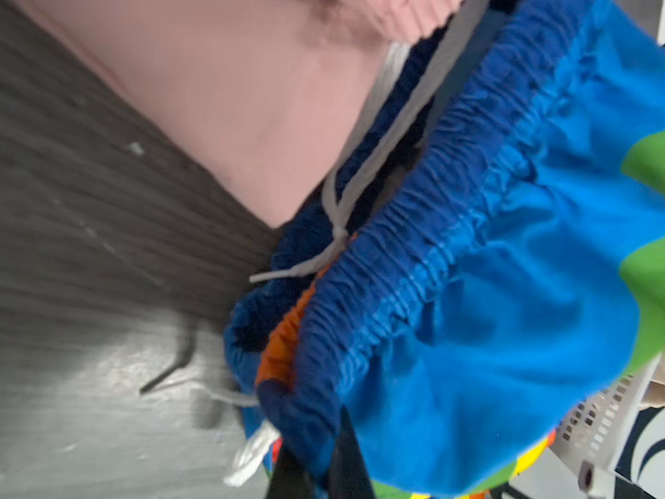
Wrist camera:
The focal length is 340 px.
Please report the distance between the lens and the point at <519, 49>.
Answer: Approx. 8.3 cm
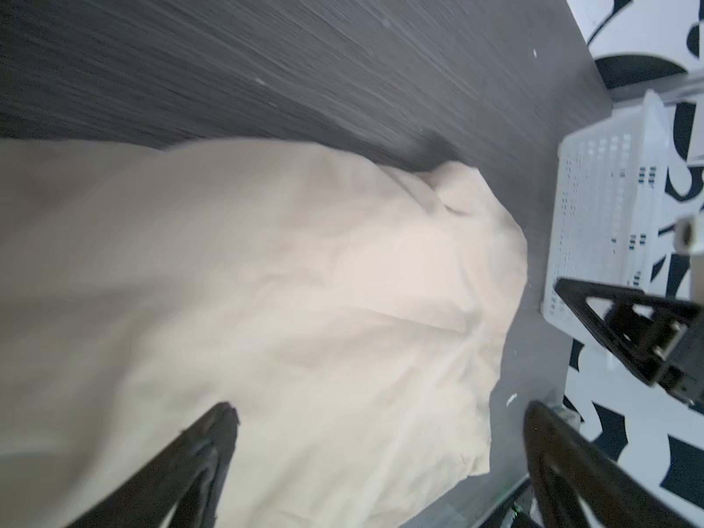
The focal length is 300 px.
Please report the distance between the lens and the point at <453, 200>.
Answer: Approx. 24.5 cm
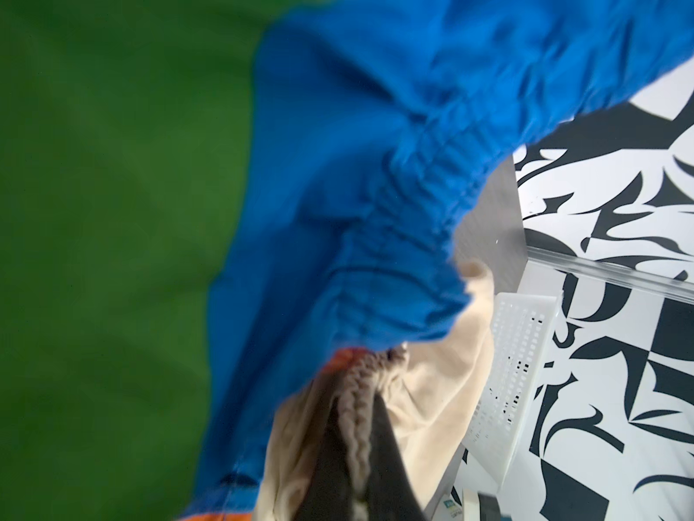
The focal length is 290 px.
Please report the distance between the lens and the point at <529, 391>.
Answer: Approx. 48.4 cm
